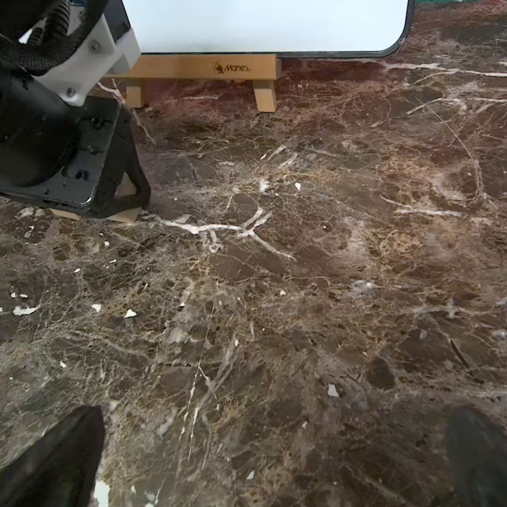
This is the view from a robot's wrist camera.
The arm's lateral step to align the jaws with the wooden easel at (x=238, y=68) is 3.6 cm left.
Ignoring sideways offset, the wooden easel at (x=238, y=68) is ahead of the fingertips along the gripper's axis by 28.9 cm.
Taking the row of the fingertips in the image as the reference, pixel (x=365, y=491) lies below it.
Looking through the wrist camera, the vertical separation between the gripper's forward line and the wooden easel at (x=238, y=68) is 6.4 cm up.
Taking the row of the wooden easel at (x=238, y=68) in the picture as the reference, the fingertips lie below it.
